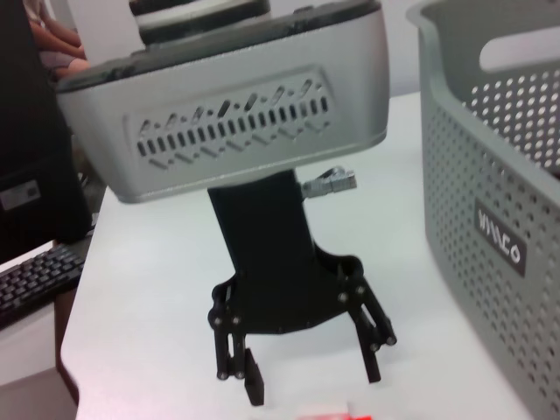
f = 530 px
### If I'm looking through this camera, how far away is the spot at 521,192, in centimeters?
26.0 cm or so.

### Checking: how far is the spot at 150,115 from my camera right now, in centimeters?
18.8 cm from the camera.

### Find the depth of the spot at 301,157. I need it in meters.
Roughly 0.201 m from the viewpoint.

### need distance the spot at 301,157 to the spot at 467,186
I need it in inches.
I'd say 6.3 in.

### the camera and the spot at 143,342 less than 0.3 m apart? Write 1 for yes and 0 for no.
0

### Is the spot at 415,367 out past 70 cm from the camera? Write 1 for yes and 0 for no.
0

